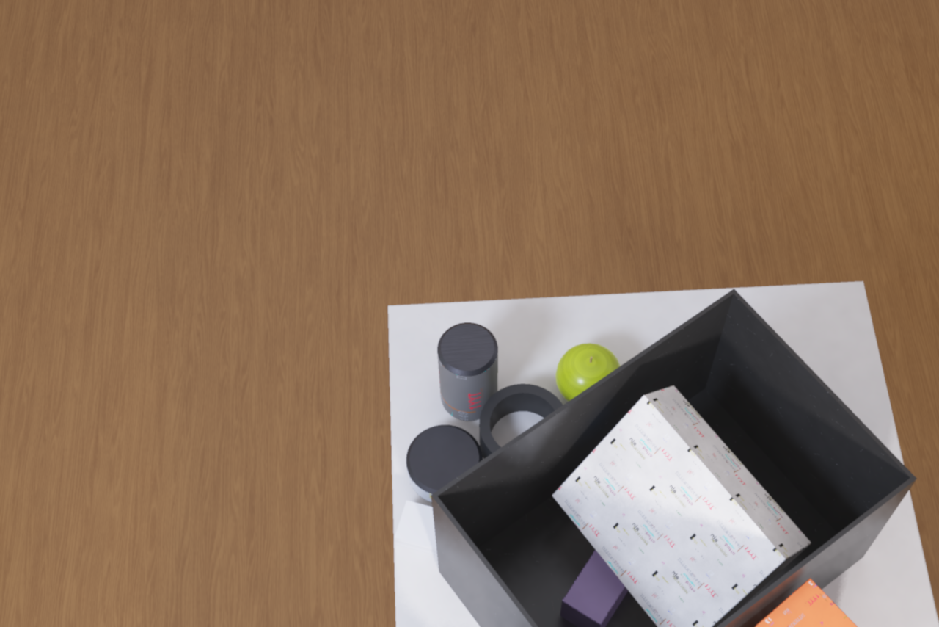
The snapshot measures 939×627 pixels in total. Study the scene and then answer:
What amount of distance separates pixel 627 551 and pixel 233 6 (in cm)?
180.0

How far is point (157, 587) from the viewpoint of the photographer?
2.24 metres

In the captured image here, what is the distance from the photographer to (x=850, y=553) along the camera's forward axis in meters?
1.42

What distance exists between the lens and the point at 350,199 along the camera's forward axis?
260.4 centimetres

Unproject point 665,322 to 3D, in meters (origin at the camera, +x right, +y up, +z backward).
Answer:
(0.234, -0.011, -1.651)

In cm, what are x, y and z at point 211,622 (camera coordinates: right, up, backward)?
(-41.1, -49.1, -220.9)

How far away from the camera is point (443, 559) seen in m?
1.44

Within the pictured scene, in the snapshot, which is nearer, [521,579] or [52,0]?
[521,579]

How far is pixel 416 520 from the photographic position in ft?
4.95

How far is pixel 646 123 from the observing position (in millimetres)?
2680

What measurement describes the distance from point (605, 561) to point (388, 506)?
924 millimetres

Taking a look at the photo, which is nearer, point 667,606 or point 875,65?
point 667,606

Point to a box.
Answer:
(678, 515)

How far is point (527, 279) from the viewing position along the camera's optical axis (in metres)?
2.51

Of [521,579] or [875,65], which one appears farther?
[875,65]

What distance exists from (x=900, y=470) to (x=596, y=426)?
1.016 feet

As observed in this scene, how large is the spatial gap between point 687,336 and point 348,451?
3.422 feet

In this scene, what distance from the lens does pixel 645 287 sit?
2.50 m
